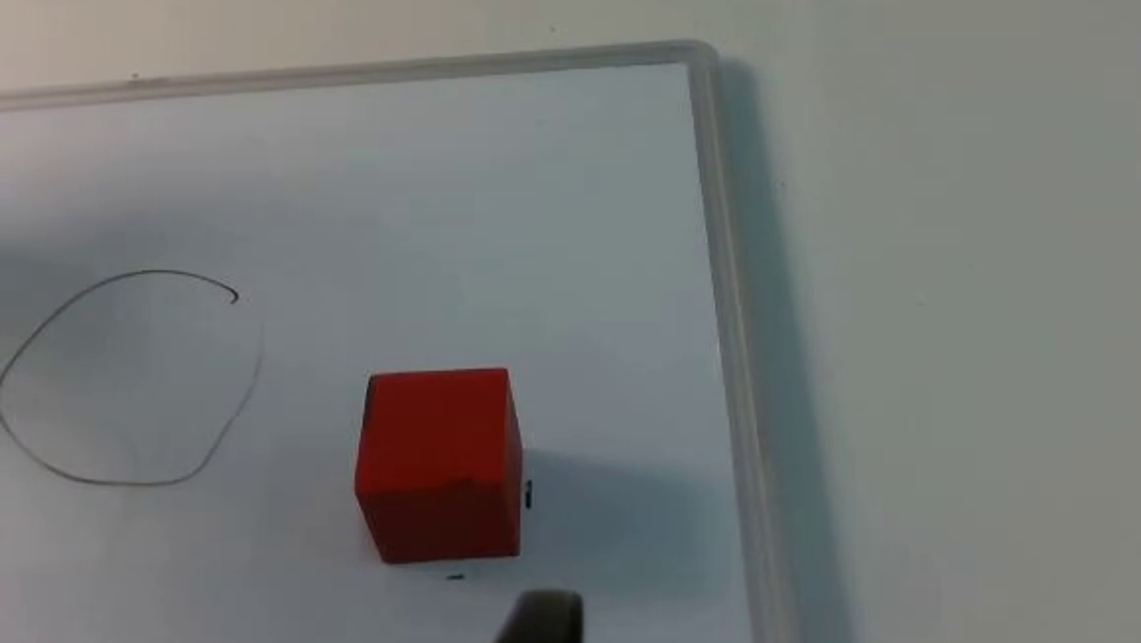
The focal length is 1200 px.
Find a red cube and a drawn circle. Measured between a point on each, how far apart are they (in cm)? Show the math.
Red cube: at (444, 462), depth ≈ 39.9 cm
Drawn circle: at (131, 377), depth ≈ 50.2 cm
Gap across the image ≈ 14.7 cm
Depth gap = 50.2 − 39.9 = 10.3 cm
Straight-line distance = √(gap across the image² + depth gap²) = √(14.7² + 10.3²) = 17.9 cm
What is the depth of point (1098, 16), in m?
0.635
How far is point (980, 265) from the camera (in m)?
0.523
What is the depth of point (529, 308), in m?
0.514
